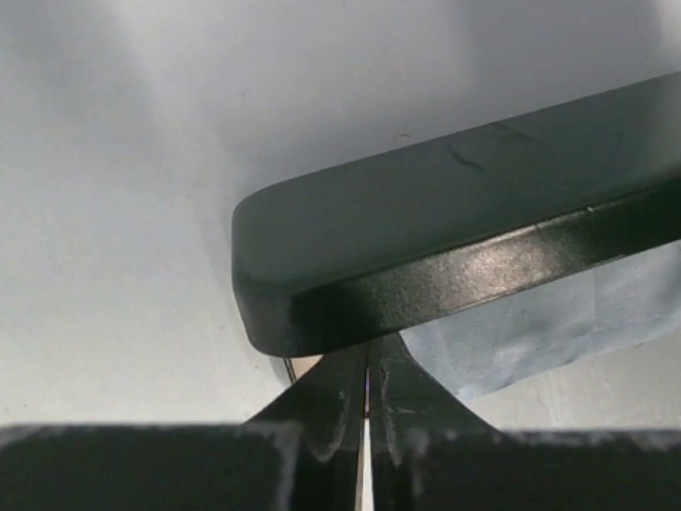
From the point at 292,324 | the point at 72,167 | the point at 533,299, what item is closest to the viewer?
the point at 292,324

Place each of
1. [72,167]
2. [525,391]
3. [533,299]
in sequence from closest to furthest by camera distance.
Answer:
[72,167] → [533,299] → [525,391]

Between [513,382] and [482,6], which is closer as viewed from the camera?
[482,6]

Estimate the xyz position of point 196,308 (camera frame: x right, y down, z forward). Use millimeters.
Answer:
(-44, 16, 181)

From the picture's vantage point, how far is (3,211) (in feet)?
0.54

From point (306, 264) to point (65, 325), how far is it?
10.6cm

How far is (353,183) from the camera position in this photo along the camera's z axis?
14.5 centimetres

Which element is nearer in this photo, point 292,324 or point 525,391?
point 292,324

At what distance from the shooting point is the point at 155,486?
33mm

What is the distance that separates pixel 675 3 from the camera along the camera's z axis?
0.18m

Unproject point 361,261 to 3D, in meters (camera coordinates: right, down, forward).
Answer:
(0.004, 0.001, 0.100)

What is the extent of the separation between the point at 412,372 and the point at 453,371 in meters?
0.09

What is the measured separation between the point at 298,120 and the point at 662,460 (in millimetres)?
149

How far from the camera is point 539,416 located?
0.21 m

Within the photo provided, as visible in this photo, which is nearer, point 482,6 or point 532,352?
point 482,6

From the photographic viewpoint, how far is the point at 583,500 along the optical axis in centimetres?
3.1

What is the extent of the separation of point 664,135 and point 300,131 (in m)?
0.10

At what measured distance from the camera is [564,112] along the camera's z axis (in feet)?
0.53

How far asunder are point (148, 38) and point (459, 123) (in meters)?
0.09

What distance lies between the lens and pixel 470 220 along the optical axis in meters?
0.10

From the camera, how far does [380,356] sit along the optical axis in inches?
4.24

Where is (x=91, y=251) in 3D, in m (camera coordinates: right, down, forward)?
(-0.072, -0.001, 0.170)

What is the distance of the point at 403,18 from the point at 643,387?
0.17m
